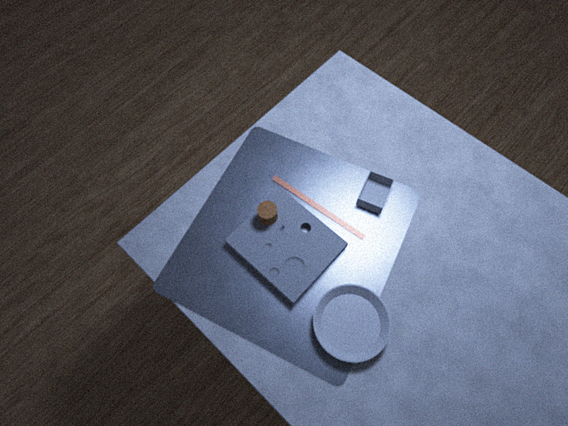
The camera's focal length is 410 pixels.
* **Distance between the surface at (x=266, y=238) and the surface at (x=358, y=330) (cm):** 25.7
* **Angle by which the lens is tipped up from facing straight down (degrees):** 24
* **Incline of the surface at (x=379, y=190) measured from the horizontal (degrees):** 0
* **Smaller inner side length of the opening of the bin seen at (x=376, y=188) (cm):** 5.3
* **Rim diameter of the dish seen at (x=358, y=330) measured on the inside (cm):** 14.0
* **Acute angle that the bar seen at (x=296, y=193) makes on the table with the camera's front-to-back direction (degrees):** 49
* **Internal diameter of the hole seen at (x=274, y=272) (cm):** 2.1
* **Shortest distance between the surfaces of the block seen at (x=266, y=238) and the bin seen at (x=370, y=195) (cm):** 8.8
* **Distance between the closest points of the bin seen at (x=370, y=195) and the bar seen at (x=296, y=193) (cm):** 4.9
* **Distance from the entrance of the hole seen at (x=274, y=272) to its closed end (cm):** 0.3
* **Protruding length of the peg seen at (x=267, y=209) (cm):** 3.6
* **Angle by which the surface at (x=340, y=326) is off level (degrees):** 0
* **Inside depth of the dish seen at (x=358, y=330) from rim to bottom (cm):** 1.8
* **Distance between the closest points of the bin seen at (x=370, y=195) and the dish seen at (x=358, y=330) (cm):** 17.2
